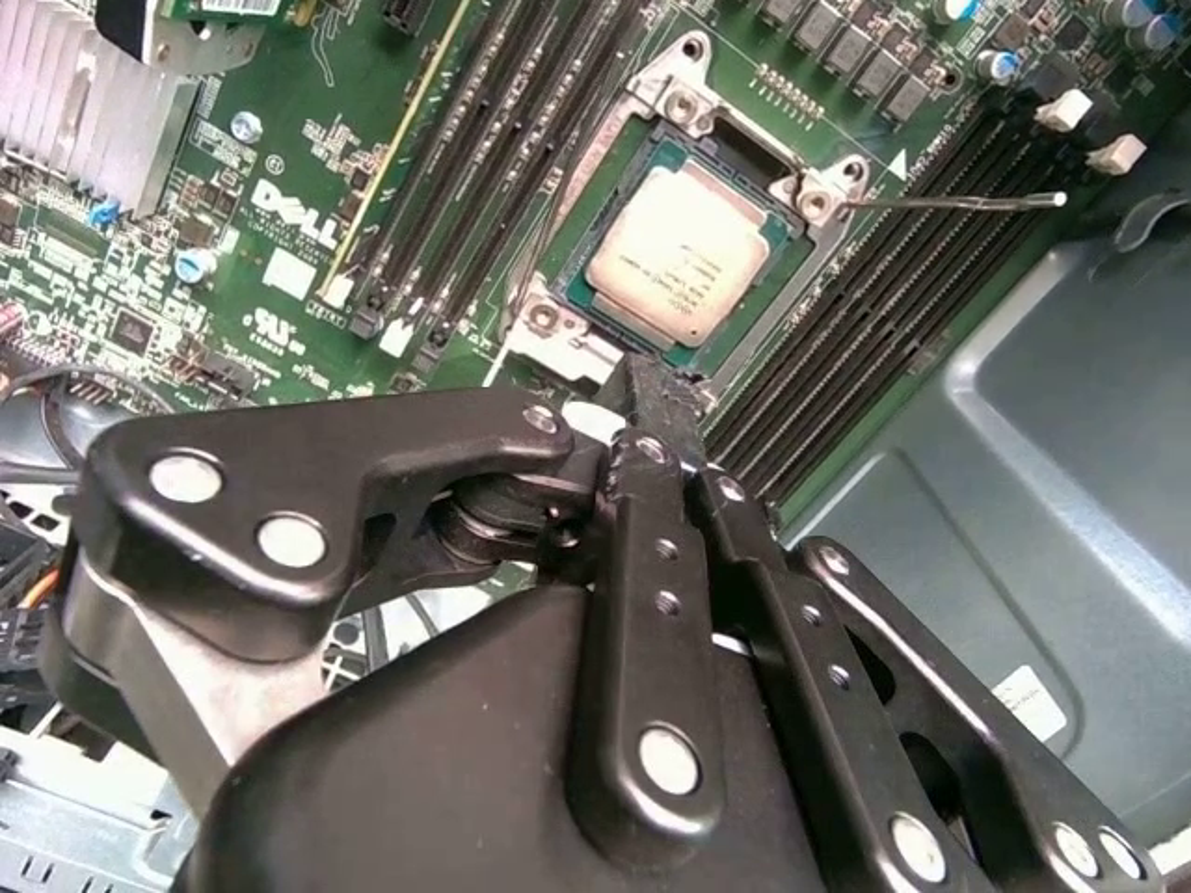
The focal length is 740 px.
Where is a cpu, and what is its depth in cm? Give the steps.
Position in the image: (685, 252)
Edges: (621, 209), (744, 294)
Apparent size = √((744 − 621)² + (294 − 209)²) = 150 px
True size ≈ 4.3 cm
Depth = focal length × true size ÷ apparent size = 740 × 4.3 ÷ 150 = 21.2 cm
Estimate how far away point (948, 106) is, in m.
0.197
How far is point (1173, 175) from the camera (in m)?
0.191
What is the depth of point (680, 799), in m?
0.059
